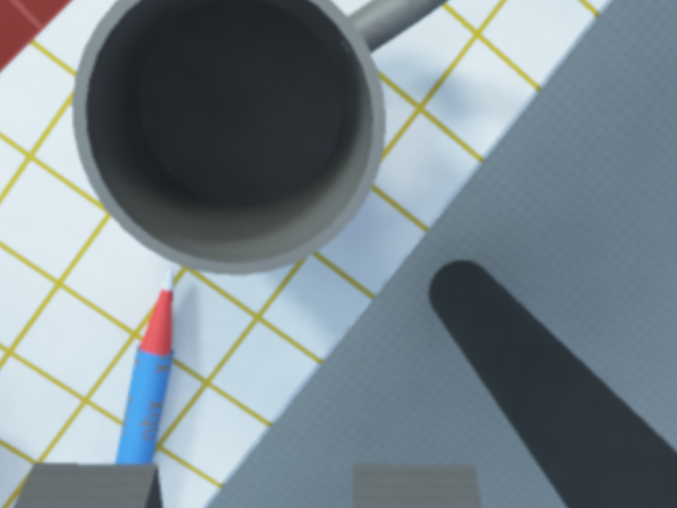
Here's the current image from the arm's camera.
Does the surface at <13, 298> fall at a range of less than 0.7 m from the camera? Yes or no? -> yes
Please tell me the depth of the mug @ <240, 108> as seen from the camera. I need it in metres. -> 0.293
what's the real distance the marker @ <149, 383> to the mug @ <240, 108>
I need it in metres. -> 0.096
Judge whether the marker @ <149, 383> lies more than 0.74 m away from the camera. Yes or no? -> no
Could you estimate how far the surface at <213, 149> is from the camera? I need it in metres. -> 0.295
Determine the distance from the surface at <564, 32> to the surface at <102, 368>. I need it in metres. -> 0.193
